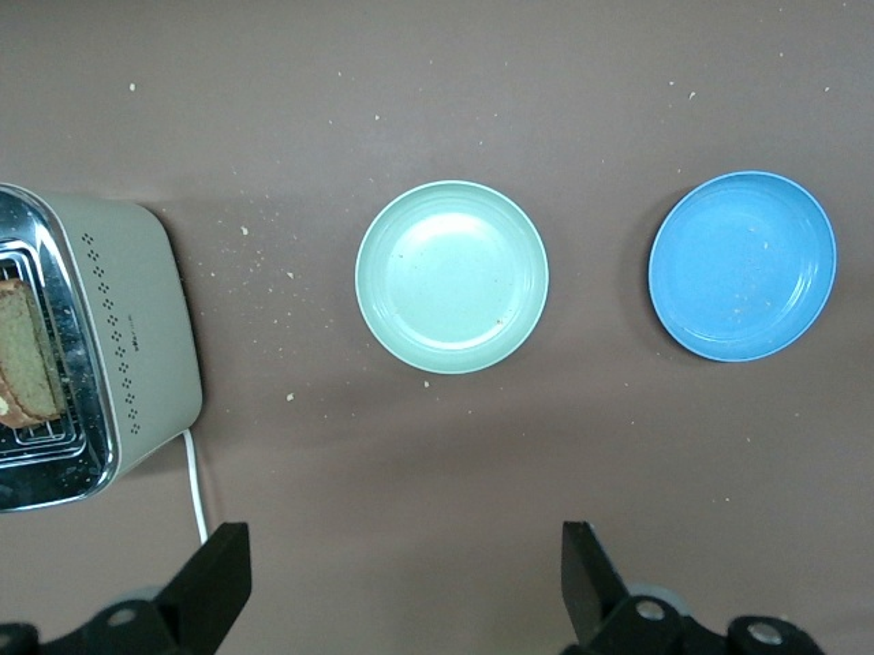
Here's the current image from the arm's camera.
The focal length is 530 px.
1. Estimate how far from the lens the slice seen at (29,403) is.
Around 371 millimeters.
2. The toaster seen at (96,262) is how far from the camera?
About 412 millimeters from the camera.
3. Side of the slice seen at (29,403) with respect to the end effector: left or right?
My answer: left.
